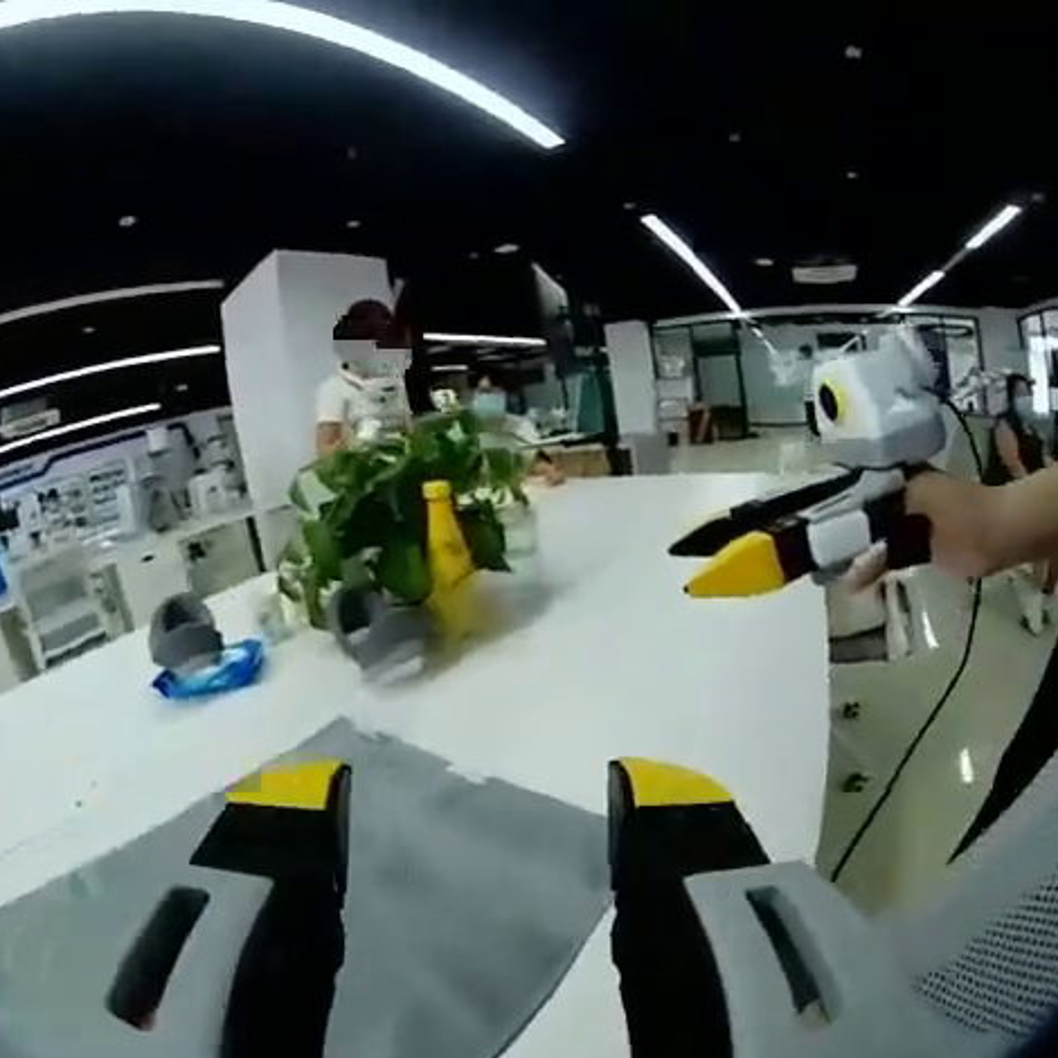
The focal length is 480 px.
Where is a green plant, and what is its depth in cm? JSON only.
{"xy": [361, 505], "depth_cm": 58.7}
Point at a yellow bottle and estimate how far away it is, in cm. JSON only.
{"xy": [451, 563], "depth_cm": 58.7}
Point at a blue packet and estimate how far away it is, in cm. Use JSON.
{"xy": [239, 662], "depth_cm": 56.7}
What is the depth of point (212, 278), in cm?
289.6
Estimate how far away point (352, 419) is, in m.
1.54
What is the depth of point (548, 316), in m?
1.72
